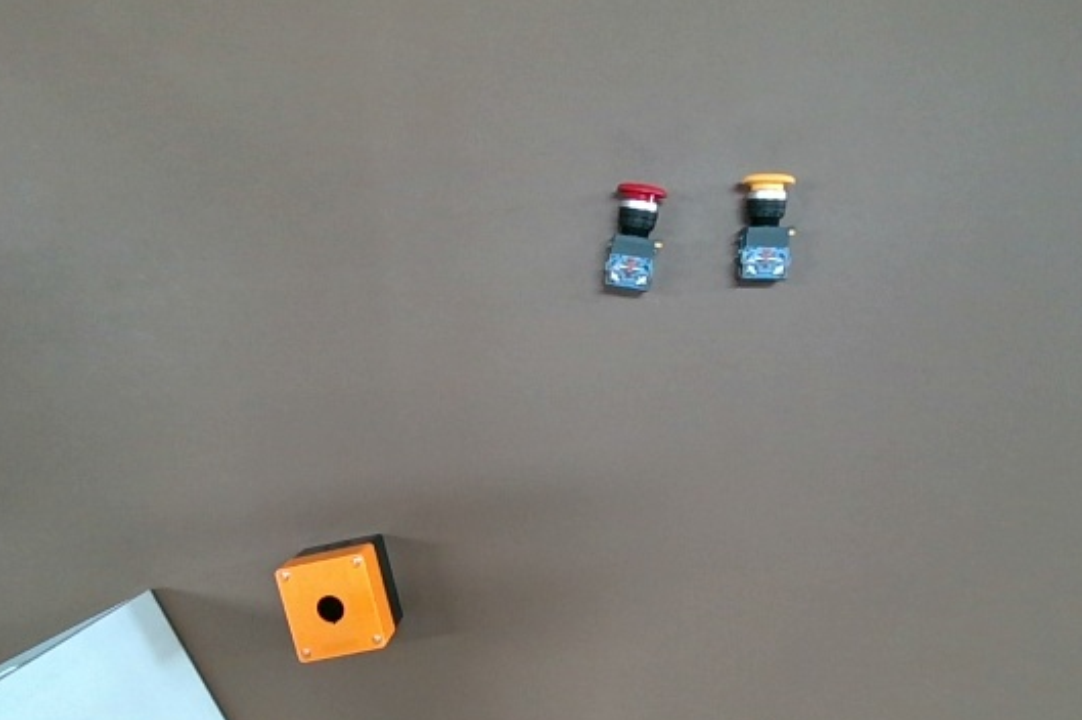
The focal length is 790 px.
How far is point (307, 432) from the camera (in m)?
0.653
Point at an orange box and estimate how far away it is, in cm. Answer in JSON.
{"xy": [338, 588], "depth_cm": 60.9}
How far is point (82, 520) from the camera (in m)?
0.673
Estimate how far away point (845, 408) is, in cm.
63.0
